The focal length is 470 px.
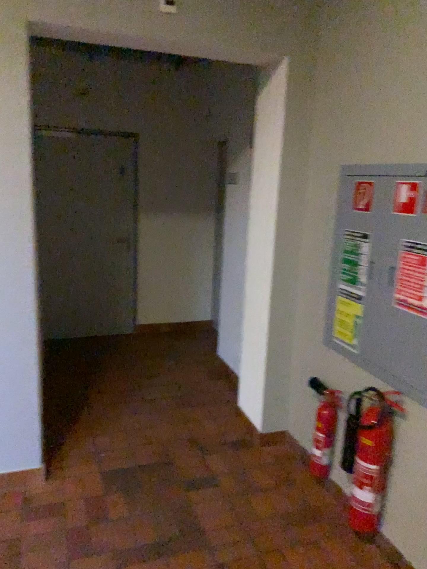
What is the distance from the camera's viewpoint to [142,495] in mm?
2479

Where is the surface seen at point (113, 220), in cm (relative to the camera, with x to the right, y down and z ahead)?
(-99, -58, 474)

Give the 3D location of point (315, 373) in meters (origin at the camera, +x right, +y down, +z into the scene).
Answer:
(0.59, 0.55, 2.72)

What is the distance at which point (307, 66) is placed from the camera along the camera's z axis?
259cm

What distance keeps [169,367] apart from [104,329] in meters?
1.10

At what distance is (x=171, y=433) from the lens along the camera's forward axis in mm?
3078

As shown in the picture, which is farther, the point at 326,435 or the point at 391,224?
the point at 326,435

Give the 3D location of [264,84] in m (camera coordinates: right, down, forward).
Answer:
(0.32, -1.18, 2.89)

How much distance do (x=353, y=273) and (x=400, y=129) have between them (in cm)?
71

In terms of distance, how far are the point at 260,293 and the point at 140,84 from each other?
274cm

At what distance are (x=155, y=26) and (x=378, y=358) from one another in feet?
6.13

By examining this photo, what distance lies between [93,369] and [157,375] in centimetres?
57

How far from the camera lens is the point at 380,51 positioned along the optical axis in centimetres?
211

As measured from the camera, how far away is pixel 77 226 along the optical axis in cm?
464

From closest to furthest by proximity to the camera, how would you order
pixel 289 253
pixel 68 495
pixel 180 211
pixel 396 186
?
pixel 396 186
pixel 68 495
pixel 289 253
pixel 180 211

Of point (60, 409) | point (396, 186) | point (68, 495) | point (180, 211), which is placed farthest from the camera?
point (180, 211)

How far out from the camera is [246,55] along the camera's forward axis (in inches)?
99.8

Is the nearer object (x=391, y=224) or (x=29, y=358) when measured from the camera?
(x=391, y=224)

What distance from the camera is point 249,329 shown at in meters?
3.10

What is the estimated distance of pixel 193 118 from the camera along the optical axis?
15.6ft

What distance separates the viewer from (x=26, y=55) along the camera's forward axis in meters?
2.15

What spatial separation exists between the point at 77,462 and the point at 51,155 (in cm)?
288

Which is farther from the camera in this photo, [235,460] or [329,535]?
[235,460]
